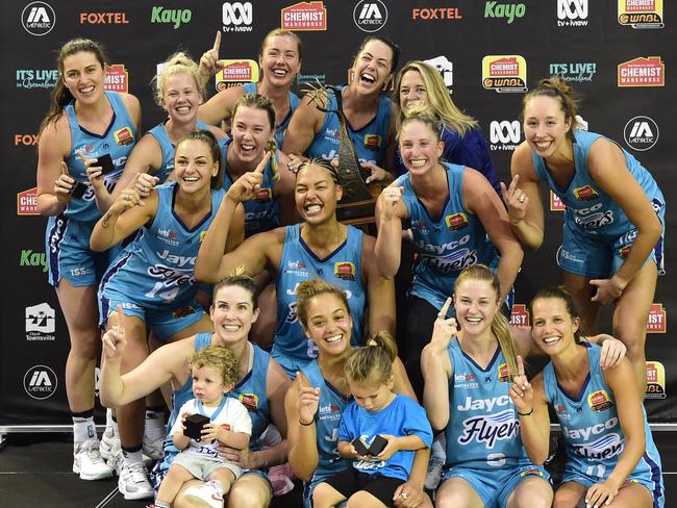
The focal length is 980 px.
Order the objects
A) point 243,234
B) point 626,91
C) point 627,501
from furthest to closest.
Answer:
point 626,91 > point 243,234 > point 627,501

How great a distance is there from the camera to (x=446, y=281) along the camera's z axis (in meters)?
4.27

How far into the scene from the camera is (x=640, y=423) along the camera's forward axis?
3555 mm

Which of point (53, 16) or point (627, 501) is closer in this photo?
point (627, 501)

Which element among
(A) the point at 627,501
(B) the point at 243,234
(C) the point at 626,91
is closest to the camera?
(A) the point at 627,501

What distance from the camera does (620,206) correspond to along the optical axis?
405 centimetres

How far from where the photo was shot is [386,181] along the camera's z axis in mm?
4480

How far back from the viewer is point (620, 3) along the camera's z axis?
5043 mm

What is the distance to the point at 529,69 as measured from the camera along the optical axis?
511cm

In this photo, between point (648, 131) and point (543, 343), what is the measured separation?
194 cm

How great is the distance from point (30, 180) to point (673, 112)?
3401mm

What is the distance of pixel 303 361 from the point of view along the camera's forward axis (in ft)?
13.7

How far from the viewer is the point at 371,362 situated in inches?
138

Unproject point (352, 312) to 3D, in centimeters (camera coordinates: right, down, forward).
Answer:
(6, 25, 410)

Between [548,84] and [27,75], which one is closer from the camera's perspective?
[548,84]

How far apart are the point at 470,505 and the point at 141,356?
154cm

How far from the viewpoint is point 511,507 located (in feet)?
11.7

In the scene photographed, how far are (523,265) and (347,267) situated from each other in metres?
1.41

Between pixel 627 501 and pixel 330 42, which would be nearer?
pixel 627 501

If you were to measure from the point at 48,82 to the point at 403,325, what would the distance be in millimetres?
2376

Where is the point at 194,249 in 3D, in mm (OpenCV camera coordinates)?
(-618, -20, 4211)

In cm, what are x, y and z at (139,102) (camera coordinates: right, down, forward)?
(-97, -74, 479)

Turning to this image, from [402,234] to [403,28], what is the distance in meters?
1.23
